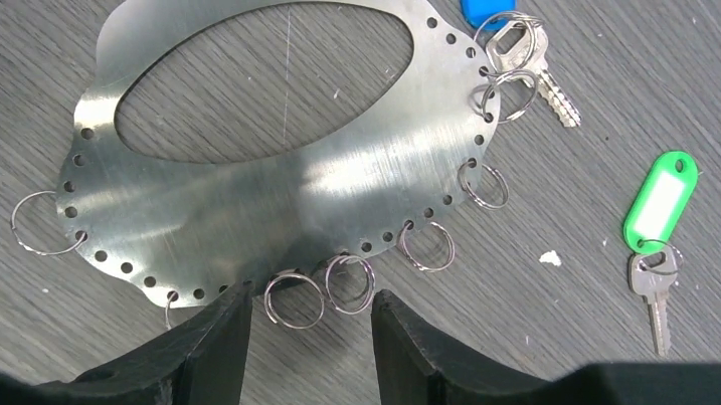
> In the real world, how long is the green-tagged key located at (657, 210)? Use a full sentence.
Measured end to end, the green-tagged key located at (657, 210) is approximately 49 millimeters.
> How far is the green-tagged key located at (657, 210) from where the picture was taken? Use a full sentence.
The green-tagged key located at (657, 210) is at a depth of 193 millimeters.
